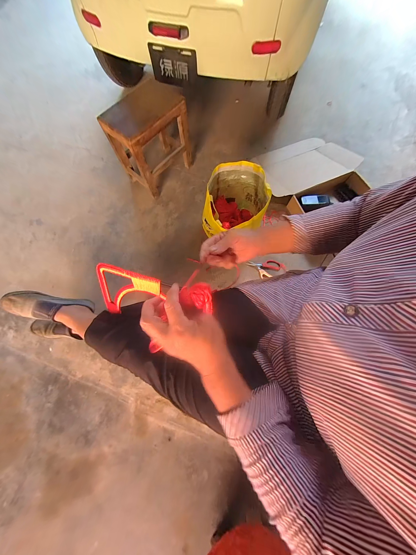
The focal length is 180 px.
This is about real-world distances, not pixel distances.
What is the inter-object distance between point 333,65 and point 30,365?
6.834 feet

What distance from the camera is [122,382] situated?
730 mm

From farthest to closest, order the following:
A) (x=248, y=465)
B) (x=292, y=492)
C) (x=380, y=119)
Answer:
1. (x=380, y=119)
2. (x=248, y=465)
3. (x=292, y=492)

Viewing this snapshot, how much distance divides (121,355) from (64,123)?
1.350 metres

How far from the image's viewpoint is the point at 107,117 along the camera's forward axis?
2.117 feet

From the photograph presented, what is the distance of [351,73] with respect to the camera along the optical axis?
1.005 metres

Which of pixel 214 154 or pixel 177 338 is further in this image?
pixel 214 154

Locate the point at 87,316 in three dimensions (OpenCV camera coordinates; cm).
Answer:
(-38.6, 12.4, 58.1)

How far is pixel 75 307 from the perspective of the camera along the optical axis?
0.614 metres

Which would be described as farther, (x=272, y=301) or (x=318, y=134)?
(x=318, y=134)

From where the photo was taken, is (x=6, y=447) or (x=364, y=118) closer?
(x=6, y=447)

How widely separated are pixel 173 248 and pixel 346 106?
1.235 m

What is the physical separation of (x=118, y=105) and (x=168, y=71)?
35.8 cm

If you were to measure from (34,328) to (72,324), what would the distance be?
7.24 inches

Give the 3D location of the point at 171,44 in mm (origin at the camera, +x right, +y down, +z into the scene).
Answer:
(-138, -878, 686)

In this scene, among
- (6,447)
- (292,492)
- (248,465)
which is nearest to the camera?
(292,492)

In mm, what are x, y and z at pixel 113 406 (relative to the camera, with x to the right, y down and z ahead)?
(-366, 500, 706)

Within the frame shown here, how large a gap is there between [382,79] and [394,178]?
1.983 feet

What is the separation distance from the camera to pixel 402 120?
963mm

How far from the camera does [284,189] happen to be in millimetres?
939

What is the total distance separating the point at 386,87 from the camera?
102.4 cm

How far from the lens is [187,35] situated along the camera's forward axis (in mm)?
655

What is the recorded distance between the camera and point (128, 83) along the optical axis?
3.387 ft
